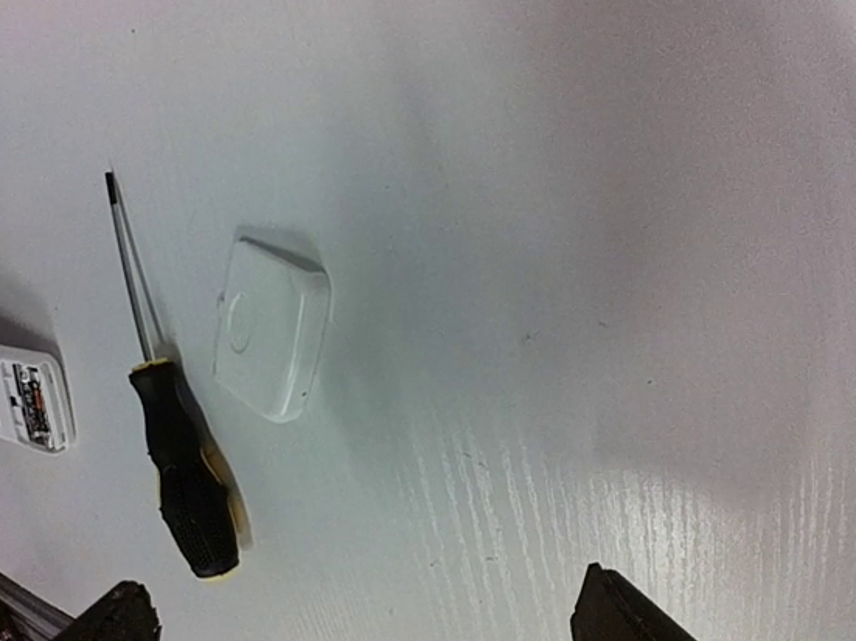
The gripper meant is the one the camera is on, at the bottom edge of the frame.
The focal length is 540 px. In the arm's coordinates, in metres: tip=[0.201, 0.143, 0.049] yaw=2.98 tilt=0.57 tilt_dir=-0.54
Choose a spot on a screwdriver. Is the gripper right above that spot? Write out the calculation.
Screwdriver: pixel (196, 514)
Spot straight below the gripper: (468, 487)
Offset right in the picture ~ -0.090 m
Offset up in the picture ~ -0.028 m
Picture right, in the arm's axes = (cos(yaw), sin(yaw)) = (cos(2.98), sin(2.98)) = (-0.987, 0.161)
Picture up, in the arm's axes = (-sin(yaw), cos(yaw)) = (-0.161, -0.987)
Move = offset right * picture right + offset up * picture up = -0.090 * (-0.987, 0.161) + (-0.028) * (-0.161, -0.987) = (0.093, 0.013) m
Goal = tip + move = (0.201, 0.143) + (0.093, 0.013) = (0.294, 0.156) m
Length of the move = sqrt(0.093**2 + 0.013**2) = 0.094 m
Lined up (within 0.02 m)? 0.094 >= 0.02, so no
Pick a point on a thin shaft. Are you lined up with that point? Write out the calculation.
Thin shaft: pixel (109, 176)
Spot straight below the gripper: (468, 487)
Offset right in the picture ~ -0.145 m
Offset up in the picture ~ 0.091 m
Picture right, in the arm's axes = (cos(yaw), sin(yaw)) = (cos(2.98), sin(2.98)) = (-0.987, 0.161)
Picture up, in the arm's axes = (-sin(yaw), cos(yaw)) = (-0.161, -0.987)
Move = offset right * picture right + offset up * picture up = -0.145 * (-0.987, 0.161) + 0.091 * (-0.161, -0.987) = (0.128, -0.113) m
Goal = tip + move = (0.201, 0.143) + (0.128, -0.113) = (0.329, 0.030) m
Length of the move = sqrt(0.128**2 + (-0.113)**2) = 0.171 m
Lined up (within 0.02 m)? 0.171 >= 0.02, so no
